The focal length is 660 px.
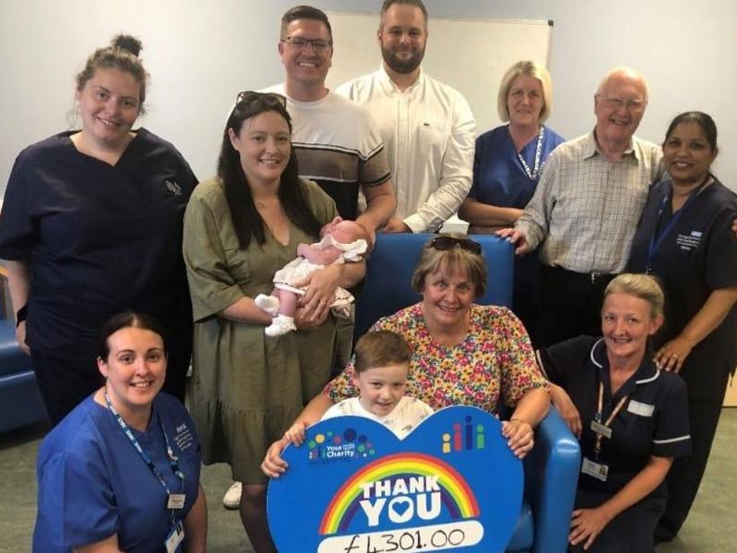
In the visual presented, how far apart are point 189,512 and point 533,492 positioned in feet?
2.99

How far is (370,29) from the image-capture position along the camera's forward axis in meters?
3.37

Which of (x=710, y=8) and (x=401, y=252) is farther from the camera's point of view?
(x=710, y=8)

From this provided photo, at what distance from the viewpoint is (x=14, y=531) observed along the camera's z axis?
239 centimetres

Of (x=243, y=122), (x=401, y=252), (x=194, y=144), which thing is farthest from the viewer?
(x=194, y=144)

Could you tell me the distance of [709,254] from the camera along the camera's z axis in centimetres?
194

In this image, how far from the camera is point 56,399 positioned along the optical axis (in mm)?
1959

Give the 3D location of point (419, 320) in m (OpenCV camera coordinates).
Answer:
(0.14, 0.12, 1.80)

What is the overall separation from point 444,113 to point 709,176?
94cm

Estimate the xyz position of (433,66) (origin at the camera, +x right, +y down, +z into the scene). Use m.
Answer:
(0.34, -1.09, 3.40)

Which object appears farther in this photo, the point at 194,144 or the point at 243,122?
the point at 194,144

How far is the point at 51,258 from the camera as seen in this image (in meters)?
1.84

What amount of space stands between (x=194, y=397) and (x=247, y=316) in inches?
12.8

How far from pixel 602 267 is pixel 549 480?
0.86 metres

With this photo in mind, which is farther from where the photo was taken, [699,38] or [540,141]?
[699,38]

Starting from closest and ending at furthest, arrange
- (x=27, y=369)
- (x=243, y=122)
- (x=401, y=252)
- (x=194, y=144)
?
(x=243, y=122)
(x=401, y=252)
(x=27, y=369)
(x=194, y=144)

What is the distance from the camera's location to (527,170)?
247 cm

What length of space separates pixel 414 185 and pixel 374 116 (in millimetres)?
294

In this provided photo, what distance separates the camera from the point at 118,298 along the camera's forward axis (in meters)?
1.82

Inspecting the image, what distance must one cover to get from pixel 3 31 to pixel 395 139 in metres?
2.30

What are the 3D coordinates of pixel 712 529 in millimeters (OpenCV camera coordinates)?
(1290, 949, 2391)

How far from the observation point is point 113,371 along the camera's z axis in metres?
1.59

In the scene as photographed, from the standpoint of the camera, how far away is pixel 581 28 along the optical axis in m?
3.30
